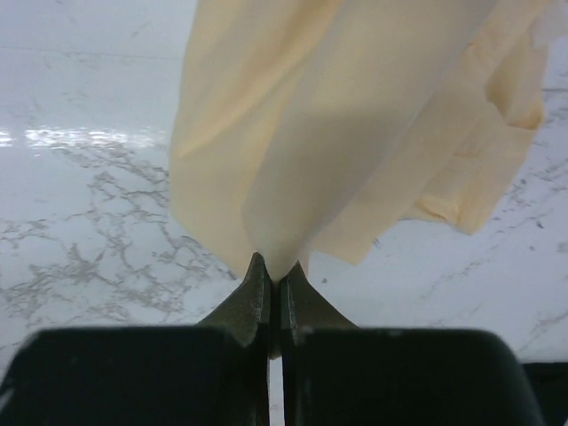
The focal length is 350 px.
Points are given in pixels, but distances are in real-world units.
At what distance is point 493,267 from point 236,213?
277 millimetres

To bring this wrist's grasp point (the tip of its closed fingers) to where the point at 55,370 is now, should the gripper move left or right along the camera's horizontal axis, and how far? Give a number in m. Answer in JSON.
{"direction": "left", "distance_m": 0.019}

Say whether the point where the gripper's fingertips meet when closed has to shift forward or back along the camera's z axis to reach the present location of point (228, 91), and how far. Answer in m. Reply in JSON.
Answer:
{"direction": "forward", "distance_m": 0.066}

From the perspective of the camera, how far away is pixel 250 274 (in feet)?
0.380

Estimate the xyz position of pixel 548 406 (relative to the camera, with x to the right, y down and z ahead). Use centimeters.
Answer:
(32.2, 23.3, 41.8)

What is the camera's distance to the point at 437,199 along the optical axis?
291 millimetres

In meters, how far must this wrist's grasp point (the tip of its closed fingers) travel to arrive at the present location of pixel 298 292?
0.050

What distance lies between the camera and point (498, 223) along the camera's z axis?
0.328 metres

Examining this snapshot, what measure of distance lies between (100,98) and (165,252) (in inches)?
4.62

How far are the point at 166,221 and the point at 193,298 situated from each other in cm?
7.3

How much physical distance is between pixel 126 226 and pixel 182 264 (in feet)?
0.169

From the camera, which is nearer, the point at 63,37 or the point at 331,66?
the point at 331,66

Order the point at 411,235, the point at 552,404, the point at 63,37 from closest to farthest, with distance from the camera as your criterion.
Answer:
the point at 63,37
the point at 411,235
the point at 552,404

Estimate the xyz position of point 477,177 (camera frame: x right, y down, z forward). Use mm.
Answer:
(162, -30, 287)

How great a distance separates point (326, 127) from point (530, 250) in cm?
32.0

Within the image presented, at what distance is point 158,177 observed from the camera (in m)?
0.246

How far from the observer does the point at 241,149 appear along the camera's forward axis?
22.1 centimetres

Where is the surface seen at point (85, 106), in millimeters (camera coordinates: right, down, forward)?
(-126, -68, 220)

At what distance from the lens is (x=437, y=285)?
0.342 m

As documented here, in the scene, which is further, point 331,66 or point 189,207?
point 189,207

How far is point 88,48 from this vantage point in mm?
208

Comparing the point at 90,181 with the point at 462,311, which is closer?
the point at 90,181

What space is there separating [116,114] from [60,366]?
0.743ft

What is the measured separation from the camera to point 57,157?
22.7cm

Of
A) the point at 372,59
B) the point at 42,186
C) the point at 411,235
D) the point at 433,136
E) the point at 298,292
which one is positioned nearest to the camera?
the point at 298,292

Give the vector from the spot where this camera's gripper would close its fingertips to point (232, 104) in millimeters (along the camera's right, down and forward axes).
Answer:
(-30, -89, 68)

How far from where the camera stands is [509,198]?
320 millimetres
